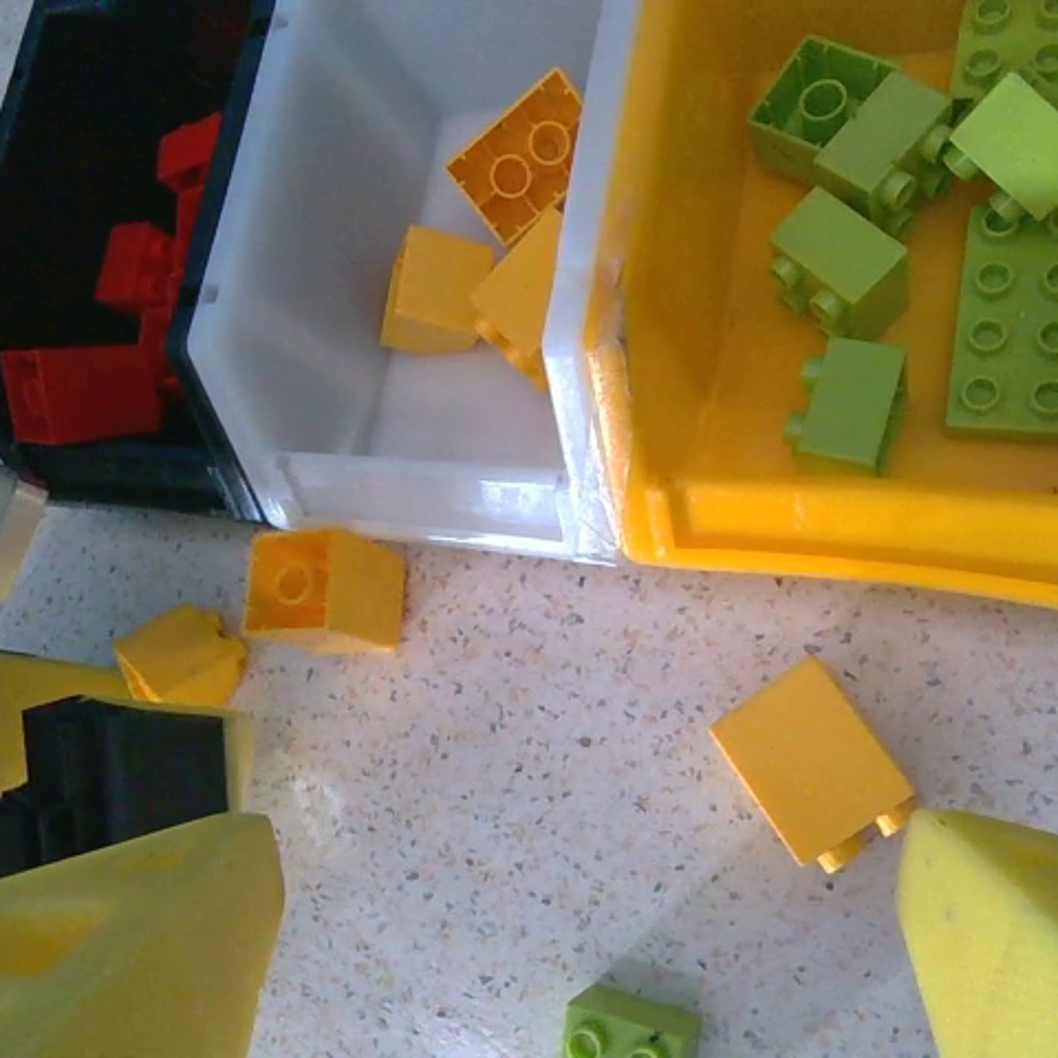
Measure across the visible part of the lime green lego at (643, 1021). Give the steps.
Physical size: about 3.5 cm
Endpoints: (565, 1021), (699, 1021)
Apparent size = 699 - 565 = 134 px
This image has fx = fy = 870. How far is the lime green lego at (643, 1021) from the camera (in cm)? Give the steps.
Distance from the camera = focal length * physical size / apparent size = 870 * 3.5 / 134 = 22.7 cm
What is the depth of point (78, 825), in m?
0.221
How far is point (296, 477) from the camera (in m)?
0.262
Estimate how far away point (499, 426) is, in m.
0.288
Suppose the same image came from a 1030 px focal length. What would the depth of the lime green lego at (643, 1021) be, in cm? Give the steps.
Distance from the camera = focal length * physical size / apparent size = 1030 * 3.5 / 134 = 26.9 cm
